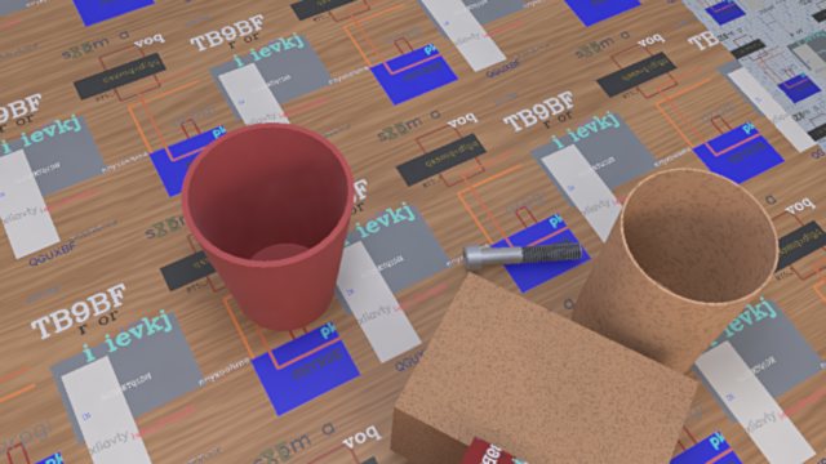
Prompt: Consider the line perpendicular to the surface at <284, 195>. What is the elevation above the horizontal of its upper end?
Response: 7°

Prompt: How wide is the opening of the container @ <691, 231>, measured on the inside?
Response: 7.0cm

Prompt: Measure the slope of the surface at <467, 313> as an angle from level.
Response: 0°

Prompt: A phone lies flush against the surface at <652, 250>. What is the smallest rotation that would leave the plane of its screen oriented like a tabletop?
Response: 90°

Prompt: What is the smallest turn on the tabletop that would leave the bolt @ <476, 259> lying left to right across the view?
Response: 6°

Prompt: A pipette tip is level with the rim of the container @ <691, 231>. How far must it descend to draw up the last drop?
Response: 10.8cm

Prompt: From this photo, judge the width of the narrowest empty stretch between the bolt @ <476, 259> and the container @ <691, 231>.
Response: 1.4cm

